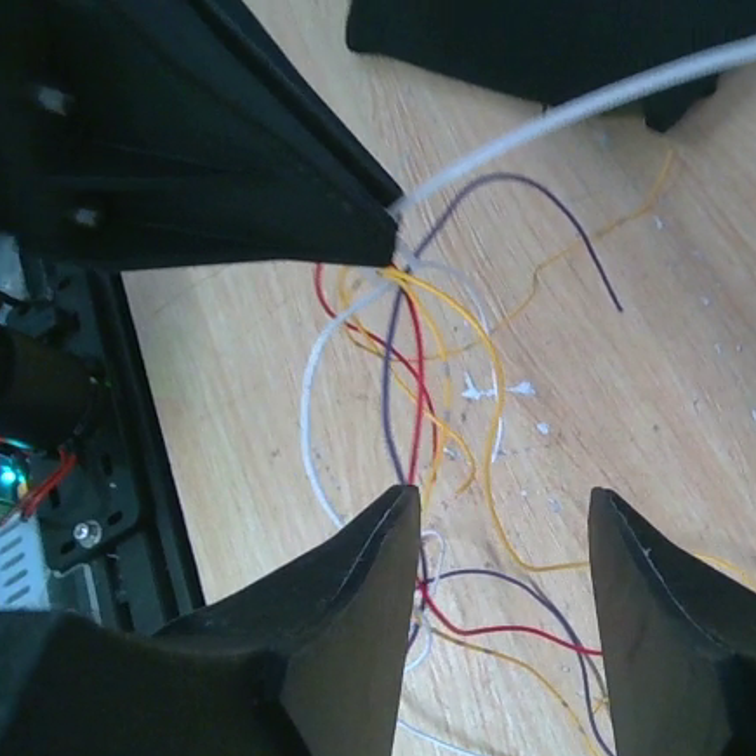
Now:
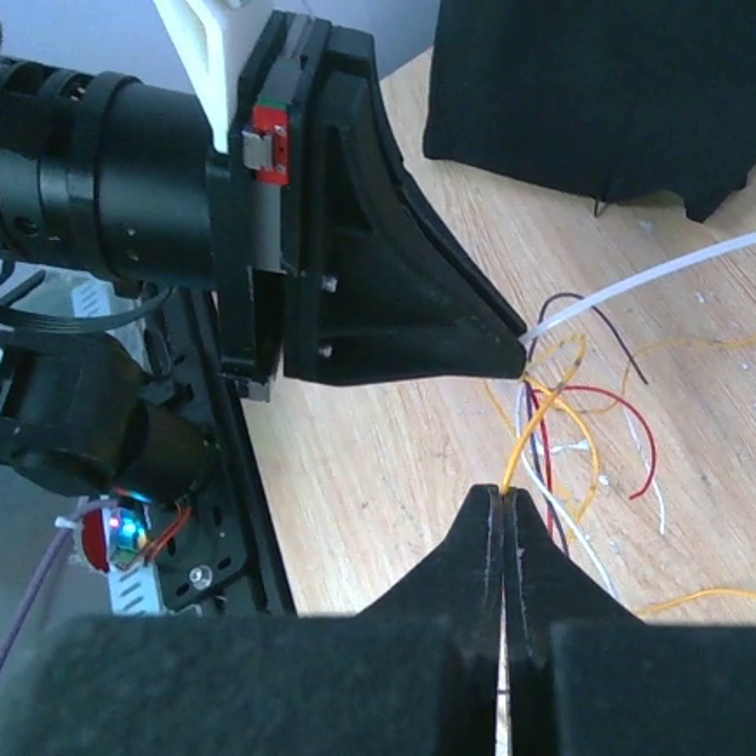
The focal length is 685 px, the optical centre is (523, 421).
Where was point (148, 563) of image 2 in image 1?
[27, 518]
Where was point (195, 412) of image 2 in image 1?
[82, 345]
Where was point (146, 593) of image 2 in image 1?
[28, 550]
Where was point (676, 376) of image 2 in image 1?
[629, 311]
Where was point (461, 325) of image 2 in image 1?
moved
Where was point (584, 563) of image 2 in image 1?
[519, 522]
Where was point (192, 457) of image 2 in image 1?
[75, 397]
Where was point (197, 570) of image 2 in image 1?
[82, 526]
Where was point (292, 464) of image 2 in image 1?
[195, 406]
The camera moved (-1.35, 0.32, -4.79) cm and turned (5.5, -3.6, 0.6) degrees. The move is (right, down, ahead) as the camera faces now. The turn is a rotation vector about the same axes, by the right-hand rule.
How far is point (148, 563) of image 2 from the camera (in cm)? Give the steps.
Same point in image 1: (27, 518)
Lens distortion: too large to triangulate
Estimated depth ≈ 46.1 cm
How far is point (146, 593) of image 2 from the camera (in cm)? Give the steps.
Same point in image 1: (28, 550)
Lens distortion: too large to triangulate
Estimated depth ≈ 46.0 cm
